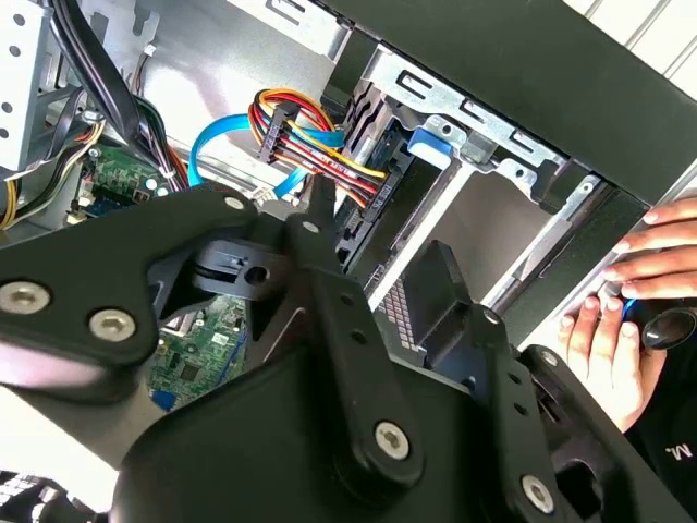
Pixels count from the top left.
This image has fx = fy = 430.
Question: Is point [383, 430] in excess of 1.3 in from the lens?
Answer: Yes

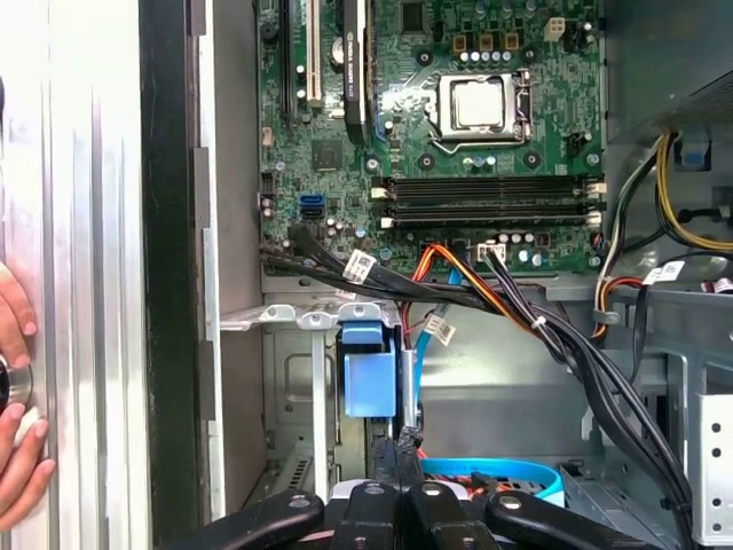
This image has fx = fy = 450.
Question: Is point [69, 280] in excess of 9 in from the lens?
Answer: Yes

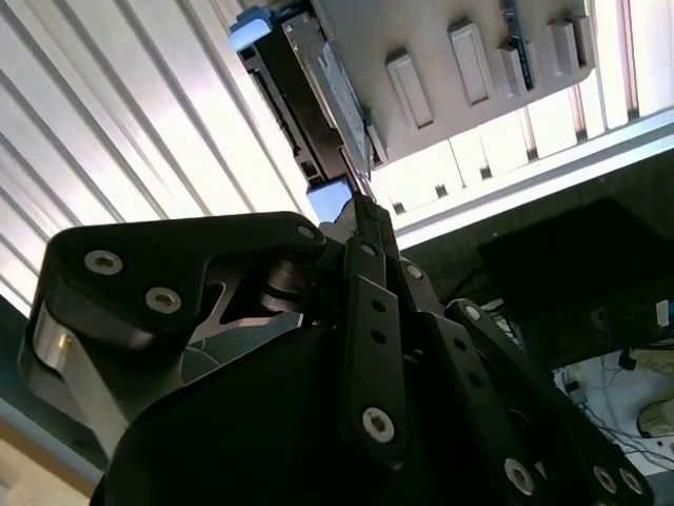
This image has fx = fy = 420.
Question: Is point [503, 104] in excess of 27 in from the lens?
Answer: No

